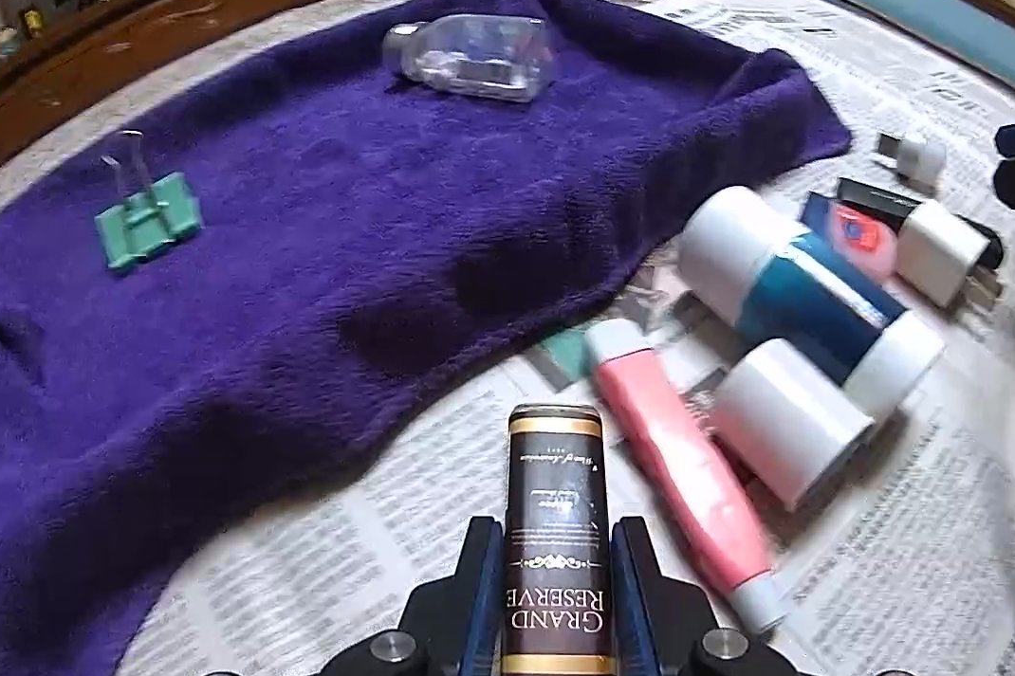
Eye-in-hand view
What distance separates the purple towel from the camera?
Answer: 7.4 inches
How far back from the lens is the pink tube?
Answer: 4.8 inches
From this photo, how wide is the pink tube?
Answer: 0.7 inches
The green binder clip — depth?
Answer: 7.3 inches
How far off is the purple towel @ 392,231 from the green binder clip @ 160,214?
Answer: 4.0 inches
